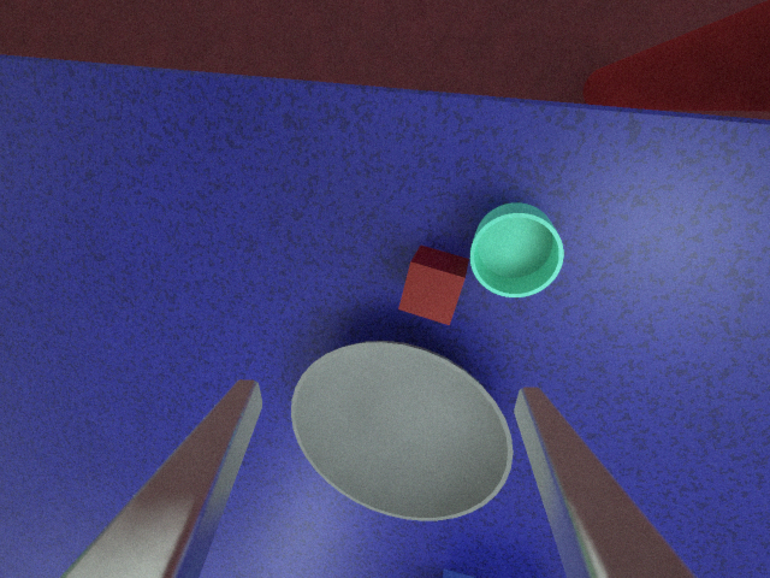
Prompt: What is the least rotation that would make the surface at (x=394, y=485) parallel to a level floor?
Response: 46 deg

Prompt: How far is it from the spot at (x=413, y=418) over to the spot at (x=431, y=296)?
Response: 115 mm

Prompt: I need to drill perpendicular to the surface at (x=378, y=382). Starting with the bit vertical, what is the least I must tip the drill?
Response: 0 deg

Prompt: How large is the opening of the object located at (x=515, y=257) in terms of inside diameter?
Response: 41 mm

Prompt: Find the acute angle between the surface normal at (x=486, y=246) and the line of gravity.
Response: 0 deg

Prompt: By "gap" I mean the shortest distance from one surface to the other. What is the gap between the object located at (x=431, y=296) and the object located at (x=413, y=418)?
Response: 19 mm

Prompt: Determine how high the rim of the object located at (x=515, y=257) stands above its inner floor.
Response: 21 mm

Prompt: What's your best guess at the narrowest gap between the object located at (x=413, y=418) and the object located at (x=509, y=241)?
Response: 48 mm

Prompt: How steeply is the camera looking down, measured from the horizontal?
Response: 62 deg

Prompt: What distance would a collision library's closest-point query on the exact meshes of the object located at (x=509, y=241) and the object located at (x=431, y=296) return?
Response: 5 mm

